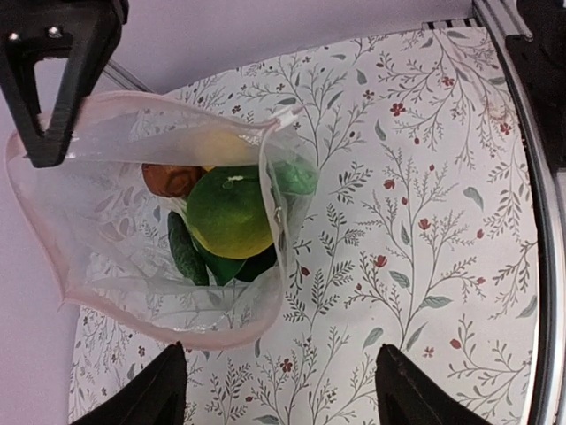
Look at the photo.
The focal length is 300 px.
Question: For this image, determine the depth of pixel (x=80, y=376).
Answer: ~43.4 cm.

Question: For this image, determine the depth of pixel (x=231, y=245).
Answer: ~20.5 cm.

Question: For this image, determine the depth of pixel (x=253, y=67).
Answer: ~48.0 cm.

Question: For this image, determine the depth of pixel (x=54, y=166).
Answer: ~11.6 cm.

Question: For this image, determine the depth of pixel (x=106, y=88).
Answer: ~58.3 cm.

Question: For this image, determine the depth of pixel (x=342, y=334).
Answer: ~27.1 cm.

